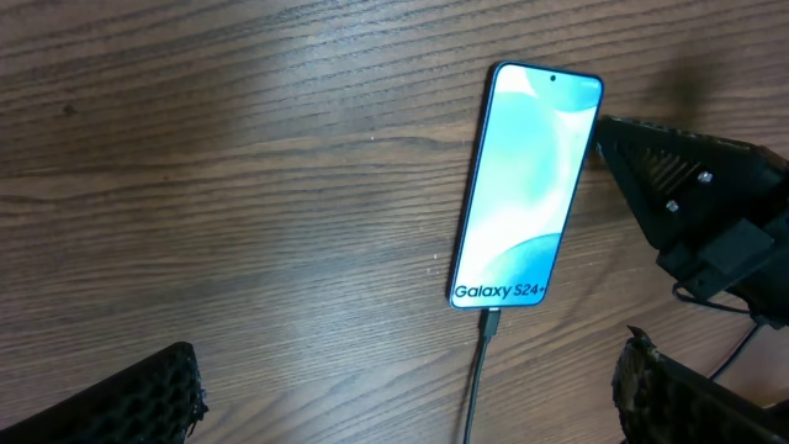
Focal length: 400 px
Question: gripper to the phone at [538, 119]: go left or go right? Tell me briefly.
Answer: The phone? right.

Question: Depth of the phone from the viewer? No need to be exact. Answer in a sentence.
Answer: The depth is 24 centimetres.

